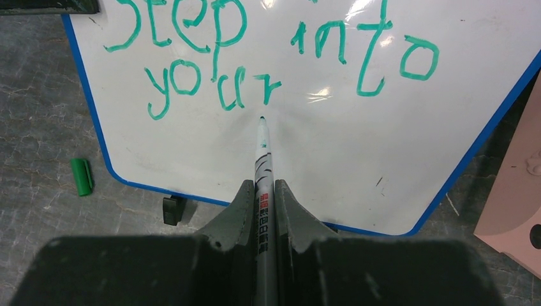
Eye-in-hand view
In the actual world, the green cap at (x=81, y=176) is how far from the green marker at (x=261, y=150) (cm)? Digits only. 23.7
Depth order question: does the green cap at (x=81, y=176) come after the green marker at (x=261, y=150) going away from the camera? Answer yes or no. Yes
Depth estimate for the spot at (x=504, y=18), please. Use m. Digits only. 0.142
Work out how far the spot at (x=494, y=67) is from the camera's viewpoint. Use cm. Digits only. 15.6
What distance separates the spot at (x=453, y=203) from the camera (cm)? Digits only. 28.8
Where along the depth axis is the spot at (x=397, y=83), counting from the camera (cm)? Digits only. 17.0
